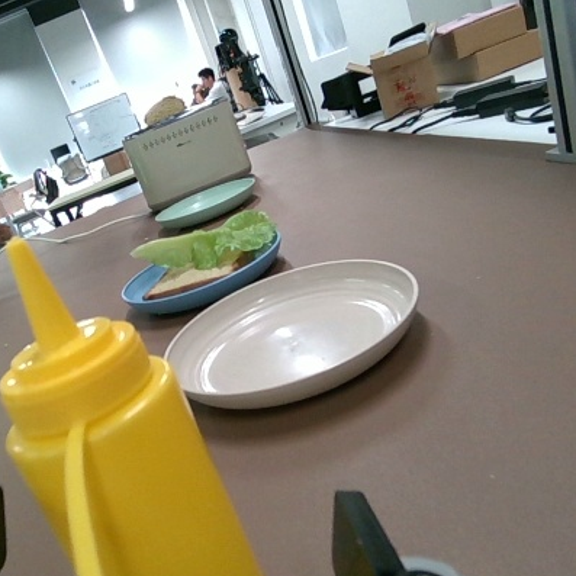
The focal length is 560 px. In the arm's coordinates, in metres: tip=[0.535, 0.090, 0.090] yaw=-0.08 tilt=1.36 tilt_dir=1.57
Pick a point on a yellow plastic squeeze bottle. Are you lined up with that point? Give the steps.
Yellow plastic squeeze bottle: at (106, 444)
Going straight down, the gripper lands at: (174, 502)
Gap right in the image ≈ 0.002 m
Gap up in the image ≈ -0.028 m, ignoring height (the point only appears above the landing spot because of the viewpoint)
Image right, in the arm's axes = (cos(yaw), sin(yaw)) = (cos(-0.08), sin(-0.08)) = (0.997, -0.080)
Image up, in the arm's axes = (-sin(yaw), cos(yaw)) = (0.080, 0.997)
Move = gap right × image right + gap up × image up = 0.002 × (0.997, -0.080) + (-0.028) × (0.080, 0.997) = (0.000, -0.028) m
Goal = tip + move = (0.535, 0.090) + (0.000, -0.028) = (0.535, 0.062) m
Length of the move = √(0.000² + (-0.028)²) = 0.028 m
Lined up (within 0.02 m)? 0.028 ≥ 0.02, so no
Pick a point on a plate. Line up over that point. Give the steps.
Plate: at (302, 331)
Going straight down, the gripper lands at: (174, 502)
Gap right in the image ≈ 0.057 m
Gap up in the image ≈ 0.273 m
Image right, in the arm's axes = (cos(yaw), sin(yaw)) = (cos(-0.08), sin(-0.08)) = (0.997, -0.080)
Image up, in the arm's axes = (-sin(yaw), cos(yaw)) = (0.080, 0.997)
Move = gap right × image right + gap up × image up = 0.057 × (0.997, -0.080) + 0.273 × (0.080, 0.997) = (0.079, 0.268) m
Goal = tip + move = (0.535, 0.090) + (0.079, 0.268) = (0.614, 0.358) m
Length of the move = √(0.079² + 0.268²) = 0.279 m
Lined up to begin with (within 0.02 m)? 0.279 ≥ 0.02, so no
